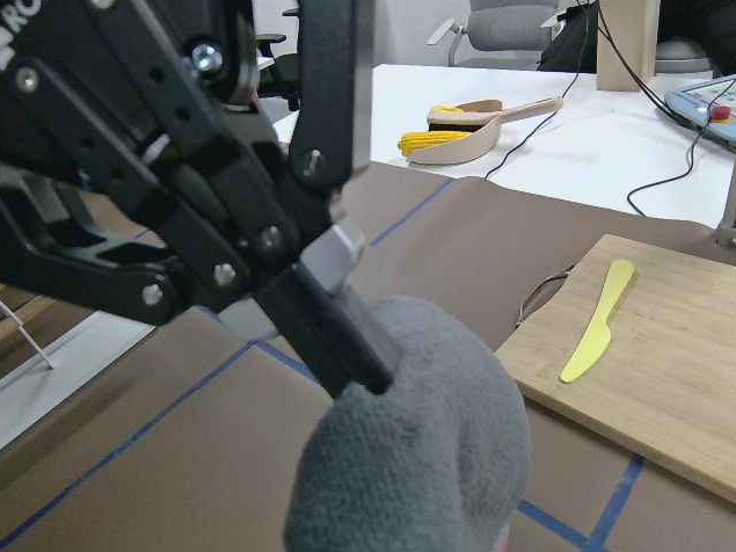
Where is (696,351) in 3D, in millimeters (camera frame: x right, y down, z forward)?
(283, 65, 460)

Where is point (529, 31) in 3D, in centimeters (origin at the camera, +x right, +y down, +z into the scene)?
(68.0, -103.1, 225.6)

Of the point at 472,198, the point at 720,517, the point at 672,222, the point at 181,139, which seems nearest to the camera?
the point at 181,139

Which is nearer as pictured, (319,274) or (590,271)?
(319,274)

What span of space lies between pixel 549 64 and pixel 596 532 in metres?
1.297

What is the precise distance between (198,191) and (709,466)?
0.406 metres

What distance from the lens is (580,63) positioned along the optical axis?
127.8 centimetres

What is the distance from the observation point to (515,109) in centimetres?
106.3

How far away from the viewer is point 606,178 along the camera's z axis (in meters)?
0.926

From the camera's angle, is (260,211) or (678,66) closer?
(260,211)

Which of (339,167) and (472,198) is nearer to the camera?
(339,167)

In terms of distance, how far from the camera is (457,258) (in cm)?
66.4

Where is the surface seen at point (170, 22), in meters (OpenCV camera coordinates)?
(-0.050, -0.065, 0.136)

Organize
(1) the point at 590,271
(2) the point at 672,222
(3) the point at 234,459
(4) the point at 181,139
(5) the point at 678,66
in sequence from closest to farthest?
(4) the point at 181,139 → (3) the point at 234,459 → (1) the point at 590,271 → (2) the point at 672,222 → (5) the point at 678,66

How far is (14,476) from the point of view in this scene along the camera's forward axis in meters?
0.541

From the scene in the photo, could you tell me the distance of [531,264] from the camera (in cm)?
62.0

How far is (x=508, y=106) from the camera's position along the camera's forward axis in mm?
1248

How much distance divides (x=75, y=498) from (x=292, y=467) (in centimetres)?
21.2

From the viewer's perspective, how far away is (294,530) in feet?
0.471

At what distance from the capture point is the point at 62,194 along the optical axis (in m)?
0.167

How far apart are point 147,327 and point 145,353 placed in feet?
0.156

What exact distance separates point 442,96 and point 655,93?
498mm

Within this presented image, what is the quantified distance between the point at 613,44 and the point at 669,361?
907 millimetres
